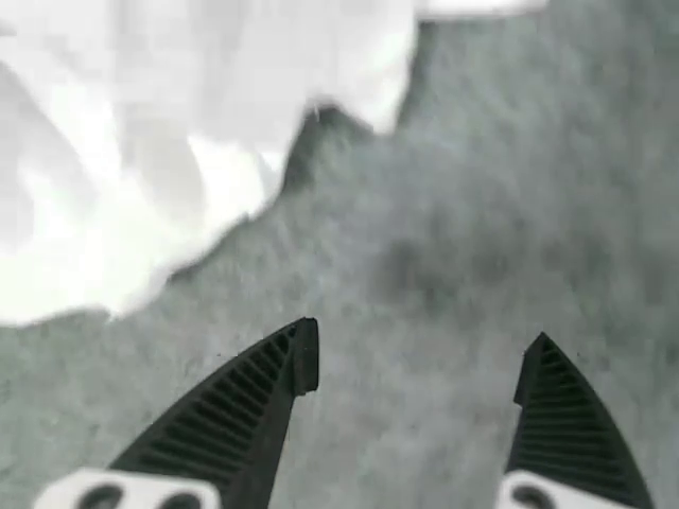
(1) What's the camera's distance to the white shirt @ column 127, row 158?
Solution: 14.4 cm
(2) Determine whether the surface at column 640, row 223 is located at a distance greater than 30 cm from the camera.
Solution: no
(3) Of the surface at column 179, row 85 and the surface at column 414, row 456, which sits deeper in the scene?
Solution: the surface at column 414, row 456
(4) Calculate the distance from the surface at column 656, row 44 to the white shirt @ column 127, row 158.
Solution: 16.1 cm
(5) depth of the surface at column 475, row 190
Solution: 15.2 cm
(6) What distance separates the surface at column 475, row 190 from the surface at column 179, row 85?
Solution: 9.4 cm
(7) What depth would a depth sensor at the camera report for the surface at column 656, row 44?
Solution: 14.1 cm
